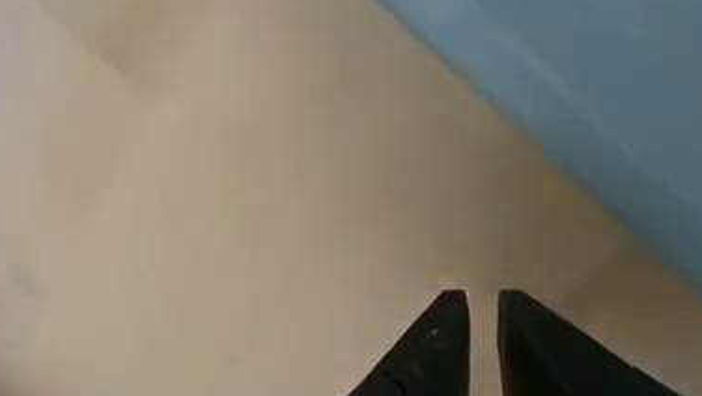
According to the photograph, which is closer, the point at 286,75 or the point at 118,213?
the point at 286,75

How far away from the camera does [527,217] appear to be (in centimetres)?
11.3

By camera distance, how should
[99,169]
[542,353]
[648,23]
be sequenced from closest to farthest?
[542,353], [648,23], [99,169]

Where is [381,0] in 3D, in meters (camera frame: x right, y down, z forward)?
(0.006, -0.037, 0.114)

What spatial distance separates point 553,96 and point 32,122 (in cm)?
11.8

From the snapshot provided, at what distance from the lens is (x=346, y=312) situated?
0.430 ft

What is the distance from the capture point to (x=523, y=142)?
0.110 metres

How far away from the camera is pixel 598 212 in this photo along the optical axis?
0.107m

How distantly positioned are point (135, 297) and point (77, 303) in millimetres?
18

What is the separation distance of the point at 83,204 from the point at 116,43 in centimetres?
3.9

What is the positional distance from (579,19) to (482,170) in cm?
3.2

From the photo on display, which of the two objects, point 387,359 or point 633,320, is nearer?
point 387,359

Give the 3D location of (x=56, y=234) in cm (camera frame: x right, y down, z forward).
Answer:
(-7.0, 0.9, 15.6)

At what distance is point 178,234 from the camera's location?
143 mm

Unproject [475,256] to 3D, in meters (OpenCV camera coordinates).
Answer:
(0.025, 0.012, 0.118)

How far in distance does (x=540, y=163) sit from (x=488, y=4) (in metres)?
0.030

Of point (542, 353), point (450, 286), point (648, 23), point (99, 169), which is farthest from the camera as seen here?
point (99, 169)

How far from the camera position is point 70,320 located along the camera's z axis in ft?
0.526

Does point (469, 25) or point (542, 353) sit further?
point (469, 25)

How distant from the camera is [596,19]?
0.331 ft

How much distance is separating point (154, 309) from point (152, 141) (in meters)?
0.040

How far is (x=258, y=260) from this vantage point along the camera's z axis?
0.137 m

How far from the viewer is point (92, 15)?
13.8 cm
